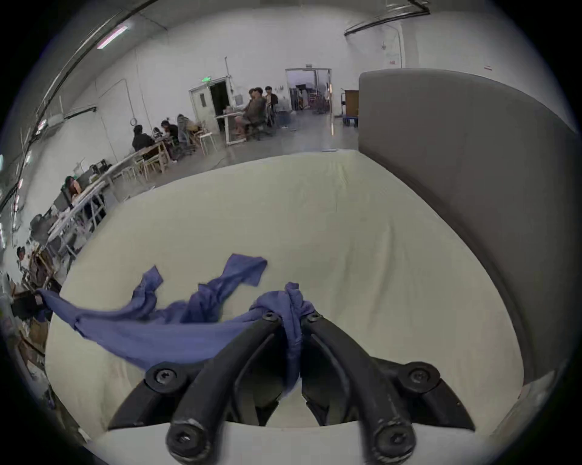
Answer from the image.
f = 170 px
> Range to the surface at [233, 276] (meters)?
Around 0.383 m
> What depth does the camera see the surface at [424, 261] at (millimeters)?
Around 352 mm
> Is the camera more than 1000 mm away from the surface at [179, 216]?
No
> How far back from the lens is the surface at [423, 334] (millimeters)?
Around 232 mm
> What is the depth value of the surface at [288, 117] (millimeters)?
Around 4648 mm
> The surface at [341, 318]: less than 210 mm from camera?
No
